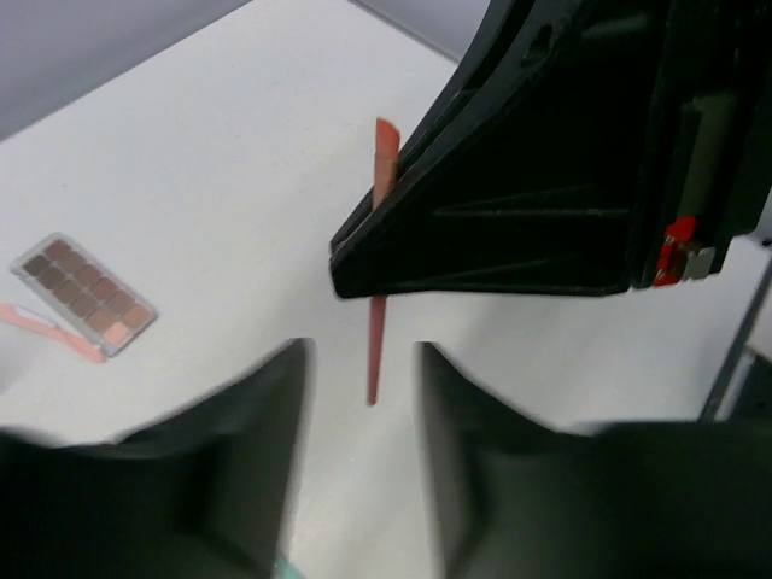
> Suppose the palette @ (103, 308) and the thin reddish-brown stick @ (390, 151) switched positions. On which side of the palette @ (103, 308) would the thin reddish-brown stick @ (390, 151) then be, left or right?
left
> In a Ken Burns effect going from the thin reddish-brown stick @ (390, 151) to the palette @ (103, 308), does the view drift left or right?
left
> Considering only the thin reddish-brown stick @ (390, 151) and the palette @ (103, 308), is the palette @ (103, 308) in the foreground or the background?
the background
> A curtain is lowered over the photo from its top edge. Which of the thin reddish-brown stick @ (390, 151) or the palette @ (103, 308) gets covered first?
the thin reddish-brown stick
